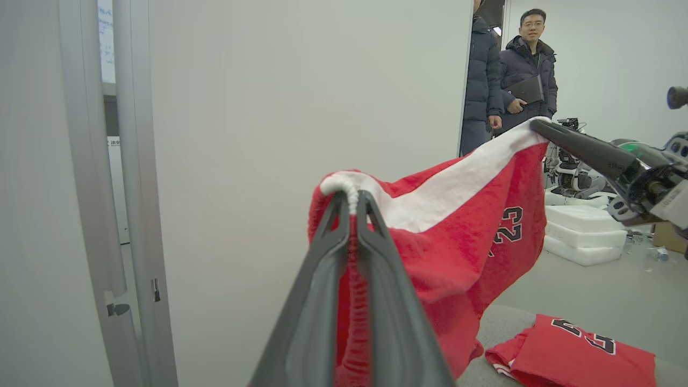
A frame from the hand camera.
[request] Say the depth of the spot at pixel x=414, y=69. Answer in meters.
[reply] 0.709 m
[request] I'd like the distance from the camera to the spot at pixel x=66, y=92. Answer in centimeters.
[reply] 26.7 cm
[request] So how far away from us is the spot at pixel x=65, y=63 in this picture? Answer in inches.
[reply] 10.3 in
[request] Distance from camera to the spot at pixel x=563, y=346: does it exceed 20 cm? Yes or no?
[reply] yes
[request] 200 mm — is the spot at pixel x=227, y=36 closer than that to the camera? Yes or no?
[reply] no
